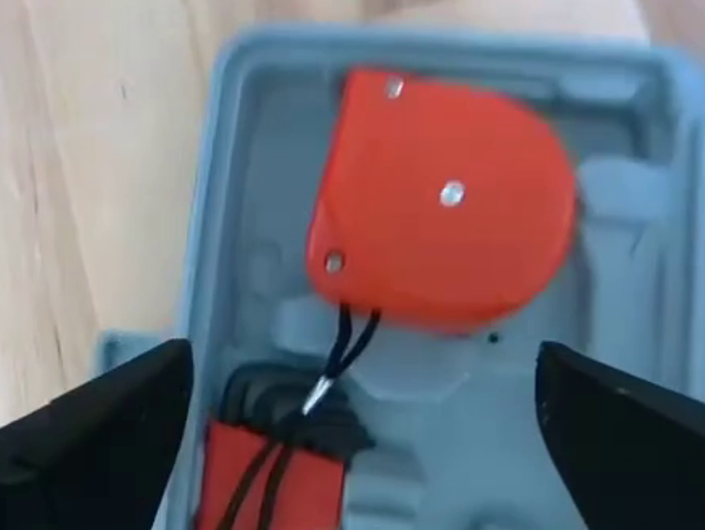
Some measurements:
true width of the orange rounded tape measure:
2.1 in
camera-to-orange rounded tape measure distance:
4.4 in
